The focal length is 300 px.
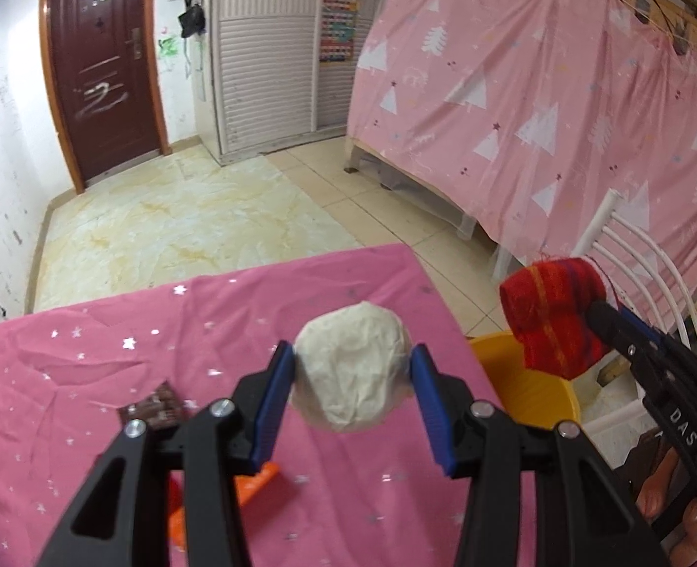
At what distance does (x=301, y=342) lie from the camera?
0.399 ft

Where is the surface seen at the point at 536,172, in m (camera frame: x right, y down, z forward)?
(0.773, -0.454, 1.017)

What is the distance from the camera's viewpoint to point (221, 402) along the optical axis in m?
0.078

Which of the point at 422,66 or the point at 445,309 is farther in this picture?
the point at 422,66

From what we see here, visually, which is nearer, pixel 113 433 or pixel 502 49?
pixel 113 433

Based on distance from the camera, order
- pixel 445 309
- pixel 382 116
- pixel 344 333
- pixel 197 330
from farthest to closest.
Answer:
pixel 382 116 → pixel 445 309 → pixel 197 330 → pixel 344 333

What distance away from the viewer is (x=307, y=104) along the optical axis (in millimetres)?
1996

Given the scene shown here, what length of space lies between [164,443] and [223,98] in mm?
2086

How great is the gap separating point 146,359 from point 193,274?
3.903 feet

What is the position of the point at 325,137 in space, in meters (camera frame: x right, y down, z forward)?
(-0.190, -1.193, 2.286)

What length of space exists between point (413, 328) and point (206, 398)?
186mm

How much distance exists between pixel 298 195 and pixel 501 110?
119.3 cm

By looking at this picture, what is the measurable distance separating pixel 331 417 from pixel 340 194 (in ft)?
5.771

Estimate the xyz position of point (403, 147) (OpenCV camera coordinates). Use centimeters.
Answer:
(29.0, -71.9, 147.9)

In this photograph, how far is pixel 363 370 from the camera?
111 millimetres

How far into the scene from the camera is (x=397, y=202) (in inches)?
68.90

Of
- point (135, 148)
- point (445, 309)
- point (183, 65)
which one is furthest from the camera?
point (135, 148)

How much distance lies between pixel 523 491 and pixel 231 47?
2158 mm

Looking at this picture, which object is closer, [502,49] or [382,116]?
[502,49]

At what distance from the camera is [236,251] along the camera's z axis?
138.7cm

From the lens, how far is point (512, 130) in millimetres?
1040

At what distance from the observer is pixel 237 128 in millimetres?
1803

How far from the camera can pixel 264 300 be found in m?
0.272
